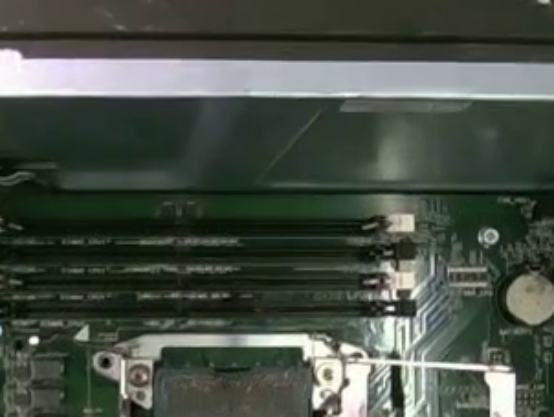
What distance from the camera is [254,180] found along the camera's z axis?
10.53 inches

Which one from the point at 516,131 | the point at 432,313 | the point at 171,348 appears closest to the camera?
the point at 516,131

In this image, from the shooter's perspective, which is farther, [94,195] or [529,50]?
[94,195]

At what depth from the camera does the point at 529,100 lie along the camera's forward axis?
13.9 centimetres

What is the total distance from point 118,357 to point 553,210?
176mm

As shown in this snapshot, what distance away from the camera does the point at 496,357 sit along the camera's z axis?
289 millimetres

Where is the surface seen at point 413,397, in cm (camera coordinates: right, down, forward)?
(5.2, 7.2, 28.1)

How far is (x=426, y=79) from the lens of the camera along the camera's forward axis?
13.5 centimetres

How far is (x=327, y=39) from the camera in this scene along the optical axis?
133 millimetres

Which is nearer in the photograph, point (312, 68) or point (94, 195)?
point (312, 68)

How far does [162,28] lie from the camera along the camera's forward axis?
0.415 ft

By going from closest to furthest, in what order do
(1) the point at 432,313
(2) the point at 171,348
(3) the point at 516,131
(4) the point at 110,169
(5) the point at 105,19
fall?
(5) the point at 105,19, (3) the point at 516,131, (4) the point at 110,169, (2) the point at 171,348, (1) the point at 432,313

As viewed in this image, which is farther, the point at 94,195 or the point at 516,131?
the point at 94,195

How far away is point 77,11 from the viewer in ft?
0.408

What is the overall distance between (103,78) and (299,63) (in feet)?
0.111

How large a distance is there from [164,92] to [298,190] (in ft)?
0.516

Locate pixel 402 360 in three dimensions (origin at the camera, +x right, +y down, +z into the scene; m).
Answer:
(0.047, 0.058, 0.280)

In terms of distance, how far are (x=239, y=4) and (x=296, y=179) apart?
14.2cm

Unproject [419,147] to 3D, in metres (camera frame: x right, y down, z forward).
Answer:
(0.041, -0.017, 0.226)

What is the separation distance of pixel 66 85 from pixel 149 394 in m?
0.163

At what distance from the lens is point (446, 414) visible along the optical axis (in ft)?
0.927

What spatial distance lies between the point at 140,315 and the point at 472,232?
0.131 metres

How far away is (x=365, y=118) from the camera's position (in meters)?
0.190
